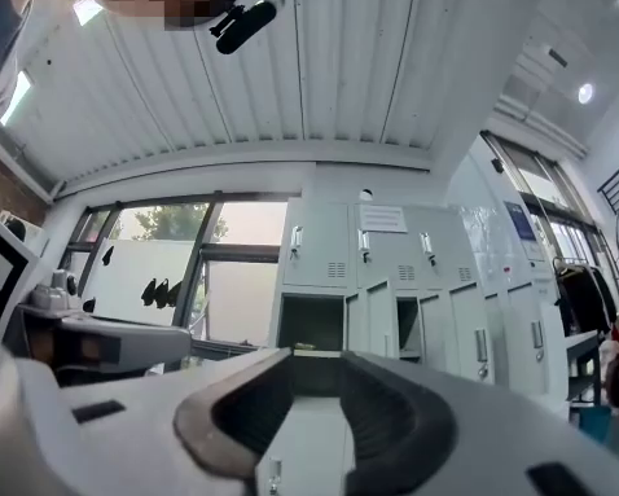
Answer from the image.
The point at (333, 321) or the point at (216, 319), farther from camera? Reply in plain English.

Of the pair the point at (333, 321) and the point at (216, 319), the one farther out is the point at (216, 319).

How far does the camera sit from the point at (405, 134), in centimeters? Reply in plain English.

The point at (405, 134) has a depth from the camera of 156 cm.

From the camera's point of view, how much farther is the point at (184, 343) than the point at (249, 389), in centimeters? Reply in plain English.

The difference in camera distance, the point at (184, 343) minus the point at (249, 389), is 7 cm.

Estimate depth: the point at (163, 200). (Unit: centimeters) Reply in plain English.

The point at (163, 200) has a depth from the camera of 205 cm.

